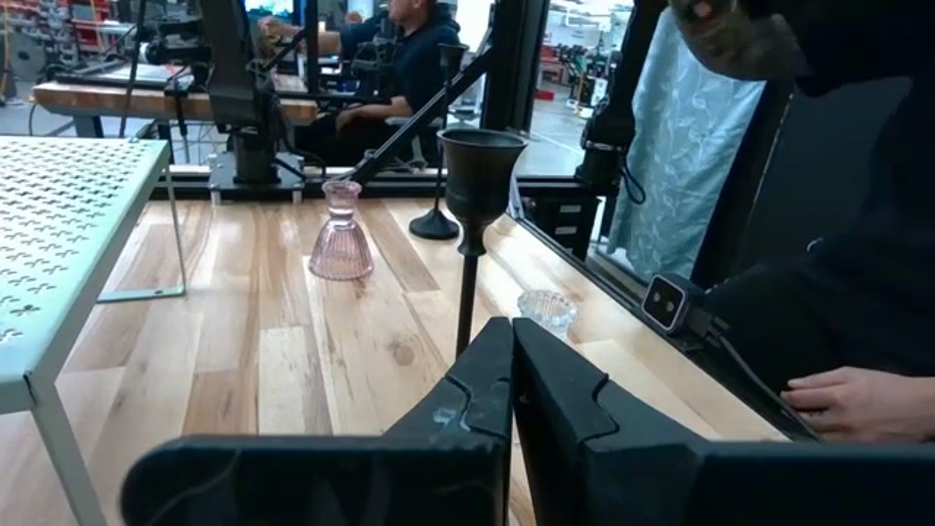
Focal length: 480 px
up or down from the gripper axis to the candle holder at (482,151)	up
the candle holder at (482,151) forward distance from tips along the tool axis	2.8 inches
